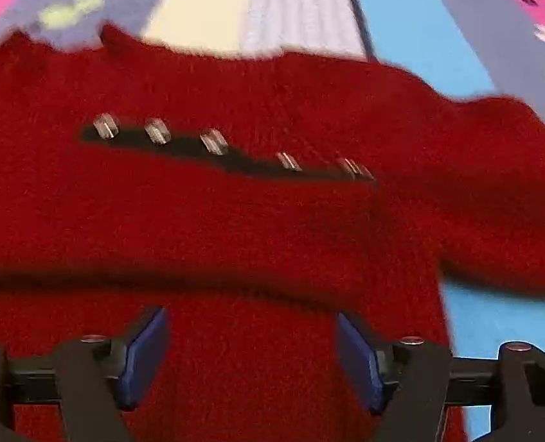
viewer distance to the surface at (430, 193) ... 24.1 centimeters
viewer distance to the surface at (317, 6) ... 45.1 centimeters
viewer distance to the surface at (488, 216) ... 23.3 centimeters
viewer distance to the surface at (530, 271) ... 21.6 centimeters
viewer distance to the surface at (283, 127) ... 28.0 centimeters
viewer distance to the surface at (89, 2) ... 47.2 centimeters
